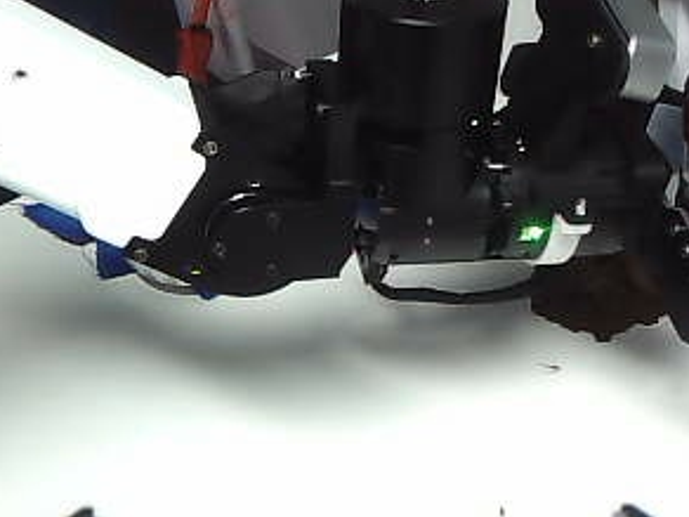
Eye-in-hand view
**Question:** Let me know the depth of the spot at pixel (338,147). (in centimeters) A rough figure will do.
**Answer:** It's 42 cm away.

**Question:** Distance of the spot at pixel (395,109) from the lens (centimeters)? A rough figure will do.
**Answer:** Approximately 40 cm.

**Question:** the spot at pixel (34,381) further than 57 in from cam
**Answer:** no

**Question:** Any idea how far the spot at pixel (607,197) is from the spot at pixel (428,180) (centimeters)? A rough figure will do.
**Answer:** approx 7 cm

